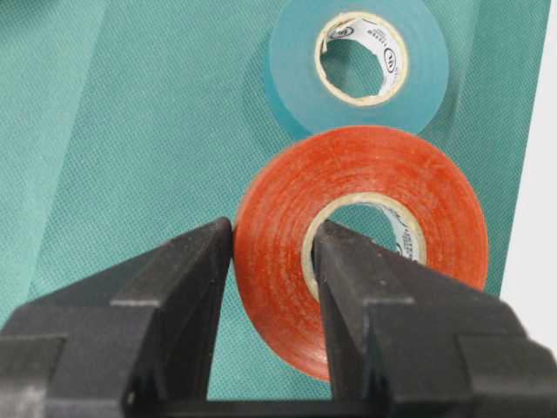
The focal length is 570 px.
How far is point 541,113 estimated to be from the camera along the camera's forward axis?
0.809 feet

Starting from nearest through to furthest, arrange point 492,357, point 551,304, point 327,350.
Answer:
point 492,357
point 327,350
point 551,304

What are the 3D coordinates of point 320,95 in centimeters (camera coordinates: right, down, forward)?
(1.7, -4.6, 21.3)

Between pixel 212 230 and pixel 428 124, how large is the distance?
0.134m

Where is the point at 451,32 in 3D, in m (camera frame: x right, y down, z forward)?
(0.076, -0.080, 0.245)

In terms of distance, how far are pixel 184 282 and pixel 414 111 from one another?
0.144 m

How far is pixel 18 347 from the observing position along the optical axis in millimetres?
79

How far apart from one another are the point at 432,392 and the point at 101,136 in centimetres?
17.1

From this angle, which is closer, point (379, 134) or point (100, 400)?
point (100, 400)

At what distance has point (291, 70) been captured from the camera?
8.36 inches

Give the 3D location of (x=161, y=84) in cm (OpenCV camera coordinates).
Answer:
(-4.4, -5.1, 22.0)

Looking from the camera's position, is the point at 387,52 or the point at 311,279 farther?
the point at 387,52

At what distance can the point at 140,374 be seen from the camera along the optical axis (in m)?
0.081

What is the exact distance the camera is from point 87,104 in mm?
214

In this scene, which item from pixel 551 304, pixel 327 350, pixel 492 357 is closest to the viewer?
pixel 492 357

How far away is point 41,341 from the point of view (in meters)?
0.079

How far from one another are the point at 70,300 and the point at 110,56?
15.0 centimetres

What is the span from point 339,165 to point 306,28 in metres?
0.096

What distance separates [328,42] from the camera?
8.98 inches

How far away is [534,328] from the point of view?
0.772ft

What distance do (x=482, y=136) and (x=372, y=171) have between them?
123 mm

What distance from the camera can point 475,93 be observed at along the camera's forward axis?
0.800 feet

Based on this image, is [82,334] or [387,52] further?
[387,52]
